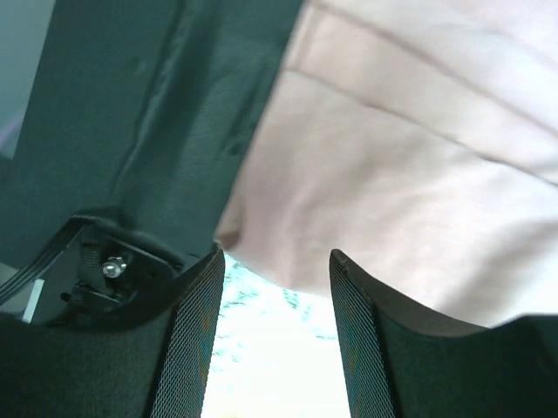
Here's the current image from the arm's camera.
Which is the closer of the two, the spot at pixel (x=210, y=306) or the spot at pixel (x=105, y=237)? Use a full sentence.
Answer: Of the spot at pixel (x=210, y=306) and the spot at pixel (x=105, y=237), the one in front from the camera's view is the spot at pixel (x=210, y=306).
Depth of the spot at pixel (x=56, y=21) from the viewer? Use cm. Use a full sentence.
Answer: Measured from the camera, the spot at pixel (x=56, y=21) is 16.1 centimetres away.
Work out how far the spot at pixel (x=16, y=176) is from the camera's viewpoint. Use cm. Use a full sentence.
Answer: Measured from the camera, the spot at pixel (x=16, y=176) is 18.5 centimetres away.
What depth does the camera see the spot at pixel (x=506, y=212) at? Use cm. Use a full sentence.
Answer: The camera is separated from the spot at pixel (x=506, y=212) by 19.0 centimetres.
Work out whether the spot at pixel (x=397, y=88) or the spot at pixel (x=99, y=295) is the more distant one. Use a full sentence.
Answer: From the camera's viewpoint, the farther of the spot at pixel (x=397, y=88) and the spot at pixel (x=99, y=295) is the spot at pixel (x=99, y=295).
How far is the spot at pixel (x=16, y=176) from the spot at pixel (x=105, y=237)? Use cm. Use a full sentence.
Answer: In the real scene, the spot at pixel (x=16, y=176) and the spot at pixel (x=105, y=237) are separated by 5.7 centimetres, point to point.
